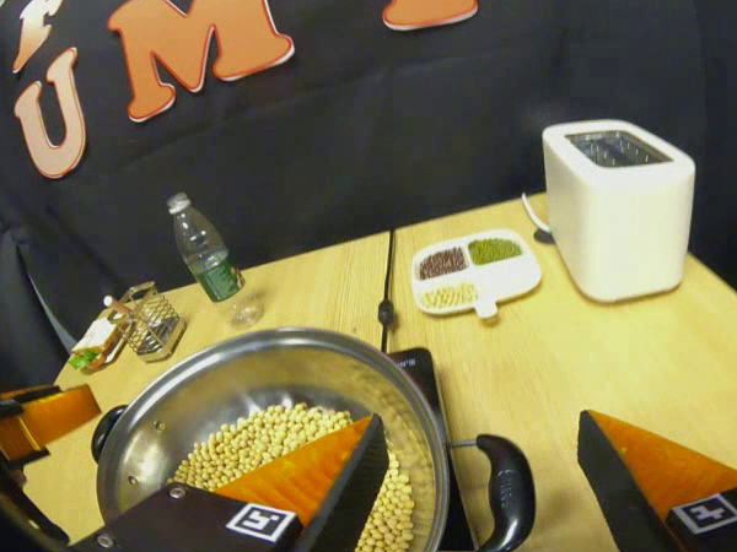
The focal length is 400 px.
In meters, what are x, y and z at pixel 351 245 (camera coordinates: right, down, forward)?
(-0.029, -0.056, 0.654)

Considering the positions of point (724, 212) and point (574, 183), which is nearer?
point (574, 183)

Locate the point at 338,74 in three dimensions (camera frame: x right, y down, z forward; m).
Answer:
(-0.068, -0.359, 0.555)

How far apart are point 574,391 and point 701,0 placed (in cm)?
86.2

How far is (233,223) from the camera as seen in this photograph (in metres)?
0.721

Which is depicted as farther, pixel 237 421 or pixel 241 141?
pixel 241 141

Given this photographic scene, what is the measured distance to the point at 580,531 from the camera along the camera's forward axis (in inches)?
6.95

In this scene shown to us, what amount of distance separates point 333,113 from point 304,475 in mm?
609

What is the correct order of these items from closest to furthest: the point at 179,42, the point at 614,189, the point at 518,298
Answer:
the point at 614,189
the point at 518,298
the point at 179,42

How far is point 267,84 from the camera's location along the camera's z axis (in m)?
0.567

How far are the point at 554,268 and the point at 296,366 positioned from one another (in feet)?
1.001

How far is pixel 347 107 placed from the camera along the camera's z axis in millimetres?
587

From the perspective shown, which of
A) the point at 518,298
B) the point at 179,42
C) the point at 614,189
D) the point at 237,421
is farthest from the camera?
the point at 179,42

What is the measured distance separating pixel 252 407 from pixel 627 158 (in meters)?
0.420

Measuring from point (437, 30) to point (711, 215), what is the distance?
0.722 meters

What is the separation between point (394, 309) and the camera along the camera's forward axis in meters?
0.465

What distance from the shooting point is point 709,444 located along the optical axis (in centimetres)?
17.6

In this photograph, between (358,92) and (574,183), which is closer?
(574,183)

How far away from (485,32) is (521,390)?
58.7 cm

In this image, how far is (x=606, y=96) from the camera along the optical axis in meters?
0.530

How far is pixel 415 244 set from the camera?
22.74 inches

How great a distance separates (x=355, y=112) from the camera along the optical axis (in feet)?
1.940

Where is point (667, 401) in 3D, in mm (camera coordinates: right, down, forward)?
(221, 119, 225)
